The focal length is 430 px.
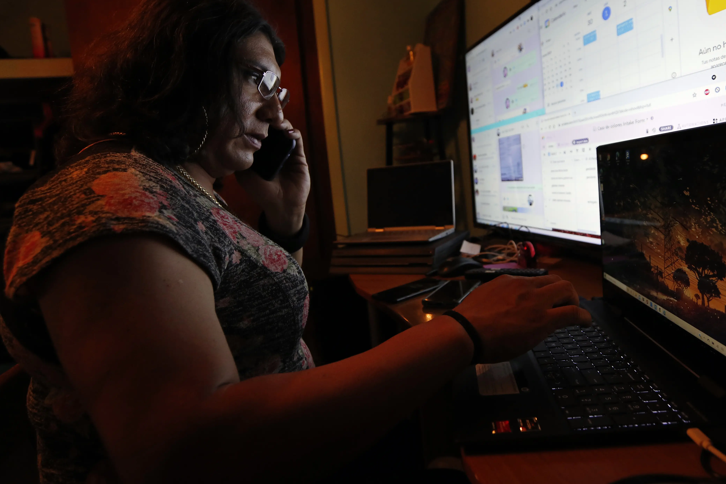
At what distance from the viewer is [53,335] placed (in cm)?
45

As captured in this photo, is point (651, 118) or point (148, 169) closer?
point (148, 169)

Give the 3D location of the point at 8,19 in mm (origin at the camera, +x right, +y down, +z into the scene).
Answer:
(-2072, -1325, 2715)

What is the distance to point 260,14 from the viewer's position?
847 millimetres

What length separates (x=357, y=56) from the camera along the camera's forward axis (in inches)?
93.5

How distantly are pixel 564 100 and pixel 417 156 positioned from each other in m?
1.08

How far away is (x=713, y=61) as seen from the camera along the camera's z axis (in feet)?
2.03

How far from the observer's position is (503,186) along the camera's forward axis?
4.55 feet

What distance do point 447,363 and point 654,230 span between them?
0.35 meters

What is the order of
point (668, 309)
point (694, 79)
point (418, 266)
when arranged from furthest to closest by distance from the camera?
point (418, 266) > point (694, 79) > point (668, 309)

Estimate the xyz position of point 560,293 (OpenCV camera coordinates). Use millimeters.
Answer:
(267, 69, 561)

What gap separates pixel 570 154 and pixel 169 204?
901 millimetres

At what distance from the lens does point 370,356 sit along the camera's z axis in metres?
0.48

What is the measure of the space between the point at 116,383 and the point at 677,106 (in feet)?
2.96

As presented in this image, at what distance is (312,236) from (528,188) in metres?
1.56

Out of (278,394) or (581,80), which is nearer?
(278,394)

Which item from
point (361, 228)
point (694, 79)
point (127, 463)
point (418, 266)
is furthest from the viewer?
point (361, 228)

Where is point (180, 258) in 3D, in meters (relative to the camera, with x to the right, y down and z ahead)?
(-0.18, 0.01, 0.47)

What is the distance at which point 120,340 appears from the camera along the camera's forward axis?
0.41 m

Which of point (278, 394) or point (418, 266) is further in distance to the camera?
point (418, 266)

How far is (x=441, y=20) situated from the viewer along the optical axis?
6.63ft

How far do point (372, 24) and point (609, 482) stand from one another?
246 cm

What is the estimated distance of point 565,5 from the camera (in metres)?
0.96
